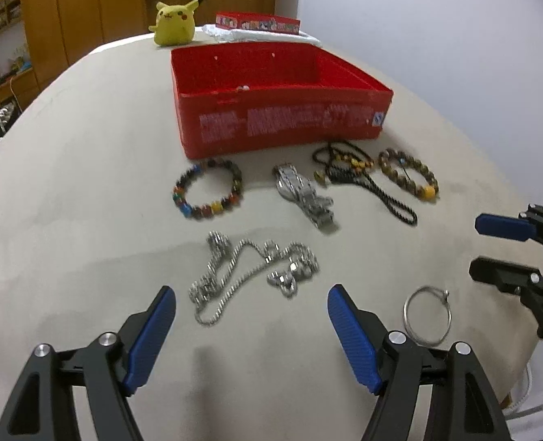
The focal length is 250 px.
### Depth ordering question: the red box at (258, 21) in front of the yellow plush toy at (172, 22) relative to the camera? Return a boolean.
False

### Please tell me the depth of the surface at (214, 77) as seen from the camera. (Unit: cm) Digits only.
36.3

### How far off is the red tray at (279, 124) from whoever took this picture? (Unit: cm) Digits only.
23.3

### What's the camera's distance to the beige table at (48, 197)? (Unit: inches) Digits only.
7.1

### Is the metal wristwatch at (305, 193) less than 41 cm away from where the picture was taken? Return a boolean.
True

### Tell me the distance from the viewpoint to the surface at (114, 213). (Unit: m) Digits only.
0.177

